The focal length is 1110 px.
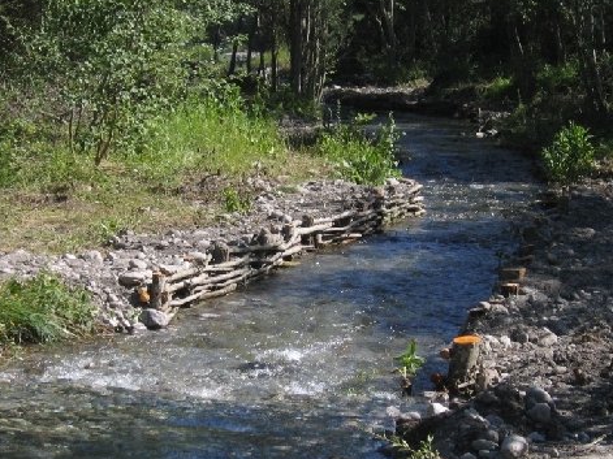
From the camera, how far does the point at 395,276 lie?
43.4ft

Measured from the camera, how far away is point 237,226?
13896 mm

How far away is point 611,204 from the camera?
666 inches

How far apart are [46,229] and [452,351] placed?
19.1 feet

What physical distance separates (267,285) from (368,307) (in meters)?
1.50

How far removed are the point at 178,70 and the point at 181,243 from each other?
12.4 ft

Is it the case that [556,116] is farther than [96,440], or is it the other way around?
[556,116]

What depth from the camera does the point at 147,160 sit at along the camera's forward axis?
16.1 meters

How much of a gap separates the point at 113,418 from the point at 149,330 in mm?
2595

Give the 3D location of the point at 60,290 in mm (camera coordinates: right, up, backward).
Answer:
(-2276, -567, -10168)

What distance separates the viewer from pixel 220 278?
39.2ft

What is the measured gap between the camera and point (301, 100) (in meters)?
26.6

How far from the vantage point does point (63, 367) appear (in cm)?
906

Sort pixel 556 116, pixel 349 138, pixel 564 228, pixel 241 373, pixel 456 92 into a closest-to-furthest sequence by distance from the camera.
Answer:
pixel 241 373
pixel 564 228
pixel 349 138
pixel 556 116
pixel 456 92

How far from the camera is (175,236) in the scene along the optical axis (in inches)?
511

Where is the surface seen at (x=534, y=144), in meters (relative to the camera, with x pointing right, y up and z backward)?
(5.15, 1.92, -25.41)

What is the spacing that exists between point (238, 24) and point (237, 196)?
33.5 metres

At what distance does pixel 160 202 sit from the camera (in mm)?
14333

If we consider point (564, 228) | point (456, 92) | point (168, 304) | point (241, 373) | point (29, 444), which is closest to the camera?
point (29, 444)

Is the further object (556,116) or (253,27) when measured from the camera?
(253,27)

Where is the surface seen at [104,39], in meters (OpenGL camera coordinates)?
(-2.67, 2.52, -14.56)

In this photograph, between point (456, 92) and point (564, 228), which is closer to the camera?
point (564, 228)

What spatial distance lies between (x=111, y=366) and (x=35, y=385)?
0.77 metres
